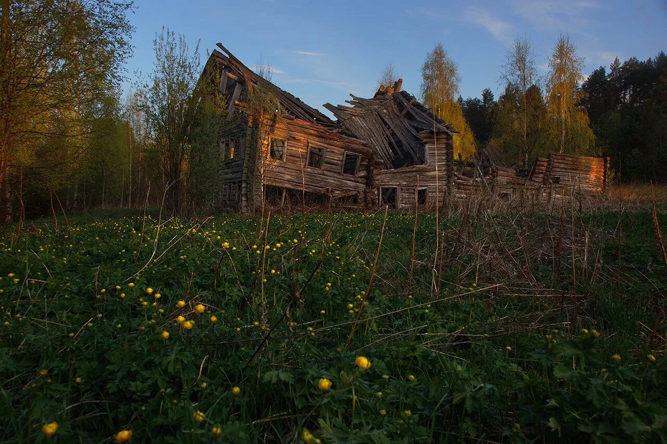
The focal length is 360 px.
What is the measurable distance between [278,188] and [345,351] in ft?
54.4

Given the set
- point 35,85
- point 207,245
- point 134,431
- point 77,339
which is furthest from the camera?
point 35,85

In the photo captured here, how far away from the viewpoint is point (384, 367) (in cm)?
184

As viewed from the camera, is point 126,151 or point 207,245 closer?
point 207,245

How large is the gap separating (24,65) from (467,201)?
14.1 metres

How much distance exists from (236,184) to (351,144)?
6607 mm

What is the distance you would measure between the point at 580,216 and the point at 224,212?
1510 centimetres

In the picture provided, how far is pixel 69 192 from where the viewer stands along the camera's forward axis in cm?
2844

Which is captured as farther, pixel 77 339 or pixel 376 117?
pixel 376 117

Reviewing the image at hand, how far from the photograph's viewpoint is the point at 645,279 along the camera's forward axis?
4.90m

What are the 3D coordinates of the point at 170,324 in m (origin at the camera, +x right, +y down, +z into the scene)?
(-1.18, 0.74, 2.62)

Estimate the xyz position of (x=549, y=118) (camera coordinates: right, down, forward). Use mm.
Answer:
(16779, -8055, 28188)

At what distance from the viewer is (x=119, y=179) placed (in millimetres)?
31062

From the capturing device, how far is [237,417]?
186 centimetres

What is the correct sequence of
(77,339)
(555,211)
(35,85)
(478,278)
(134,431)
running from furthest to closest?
(35,85), (555,211), (478,278), (77,339), (134,431)

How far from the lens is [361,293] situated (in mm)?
3559

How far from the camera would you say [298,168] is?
17938mm

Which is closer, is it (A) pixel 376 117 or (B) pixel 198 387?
(B) pixel 198 387

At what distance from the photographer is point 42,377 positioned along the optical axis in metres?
1.65

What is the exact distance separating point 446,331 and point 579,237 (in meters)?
4.09

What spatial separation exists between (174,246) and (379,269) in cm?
285

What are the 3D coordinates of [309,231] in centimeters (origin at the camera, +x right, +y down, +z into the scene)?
(-47, 19, 697)

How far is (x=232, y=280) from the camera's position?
3.85 m
